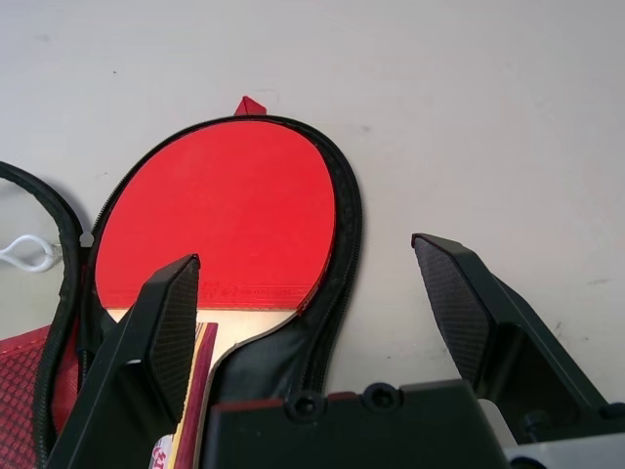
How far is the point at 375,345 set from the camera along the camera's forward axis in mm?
203

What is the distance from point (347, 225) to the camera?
22.3cm

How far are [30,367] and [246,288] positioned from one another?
120 mm

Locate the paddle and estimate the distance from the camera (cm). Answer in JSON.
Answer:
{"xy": [226, 209], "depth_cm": 23.0}

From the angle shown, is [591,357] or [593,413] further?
[591,357]

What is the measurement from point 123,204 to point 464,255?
0.212m

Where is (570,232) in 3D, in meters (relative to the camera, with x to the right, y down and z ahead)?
(0.150, -0.001, 0.217)

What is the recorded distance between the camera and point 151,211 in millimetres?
236

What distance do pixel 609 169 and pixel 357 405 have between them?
9.92 inches

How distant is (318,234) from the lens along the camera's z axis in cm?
21.6

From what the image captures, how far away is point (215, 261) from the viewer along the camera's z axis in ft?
0.700

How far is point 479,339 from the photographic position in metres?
0.088

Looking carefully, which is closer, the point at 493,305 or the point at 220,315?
the point at 493,305

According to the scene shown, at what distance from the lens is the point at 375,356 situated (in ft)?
0.657

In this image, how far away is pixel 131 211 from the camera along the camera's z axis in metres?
0.238

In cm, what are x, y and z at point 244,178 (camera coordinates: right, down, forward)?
(-3.9, -3.5, 23.9)

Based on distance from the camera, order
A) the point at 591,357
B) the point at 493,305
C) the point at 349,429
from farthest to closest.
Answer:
the point at 591,357 → the point at 493,305 → the point at 349,429

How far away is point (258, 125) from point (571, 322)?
21.5cm
